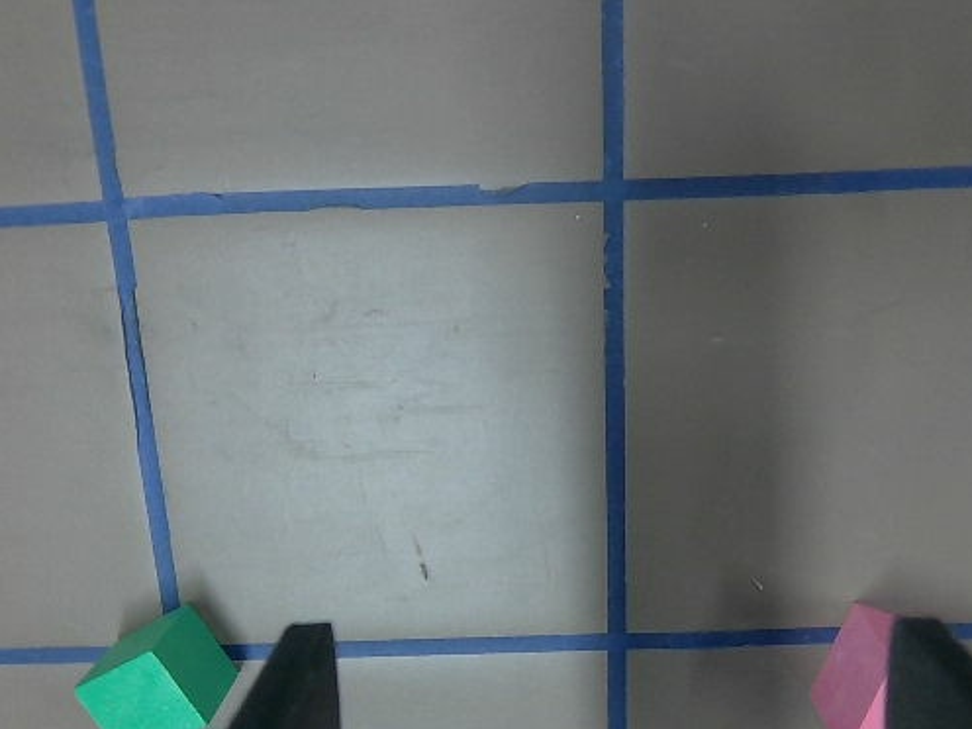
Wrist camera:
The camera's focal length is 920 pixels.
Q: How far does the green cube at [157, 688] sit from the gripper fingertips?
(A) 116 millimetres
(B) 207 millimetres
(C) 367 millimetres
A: C
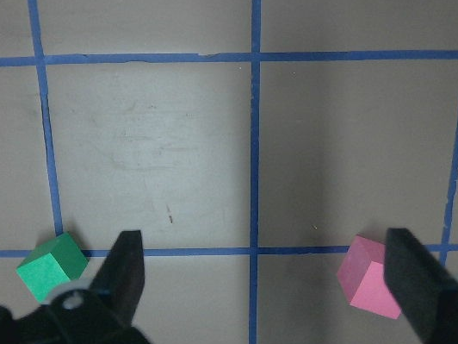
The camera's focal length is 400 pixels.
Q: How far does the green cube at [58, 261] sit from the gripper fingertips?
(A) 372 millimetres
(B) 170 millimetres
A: A
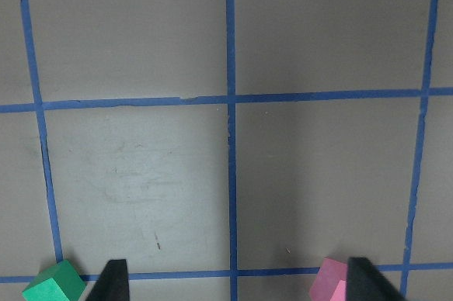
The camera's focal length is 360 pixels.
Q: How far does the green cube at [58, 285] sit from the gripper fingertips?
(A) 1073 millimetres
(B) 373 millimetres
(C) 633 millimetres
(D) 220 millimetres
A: B
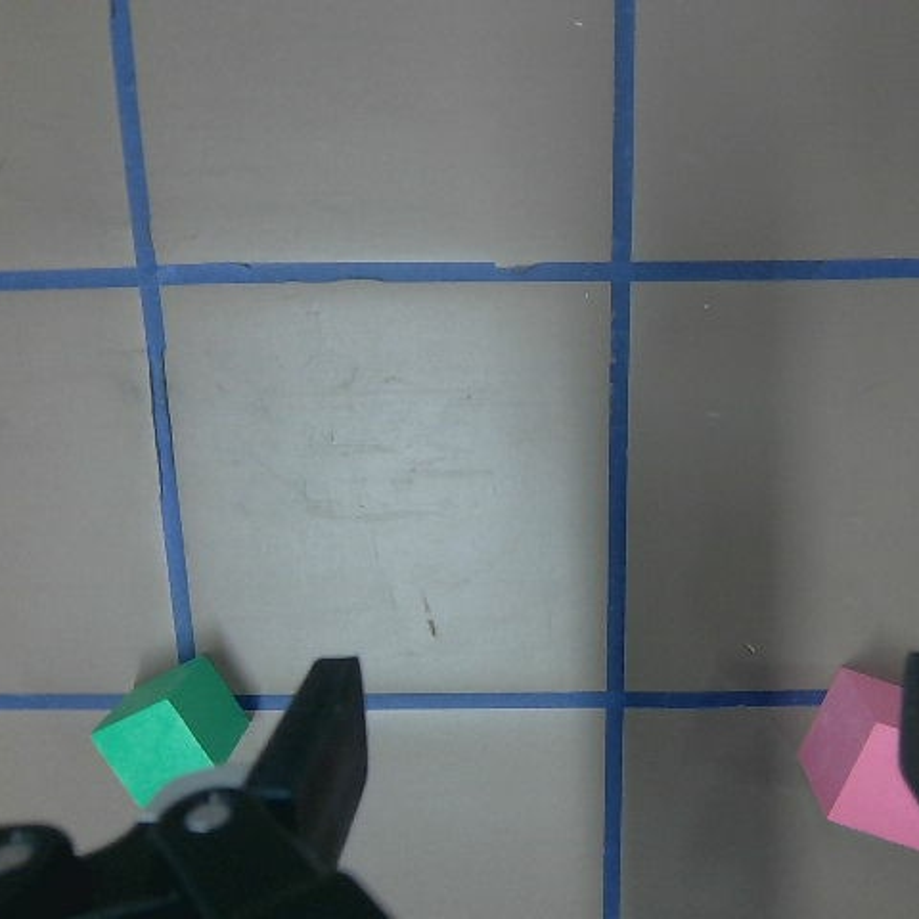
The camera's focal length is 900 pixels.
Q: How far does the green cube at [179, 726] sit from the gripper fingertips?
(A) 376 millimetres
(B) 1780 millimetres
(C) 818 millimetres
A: A
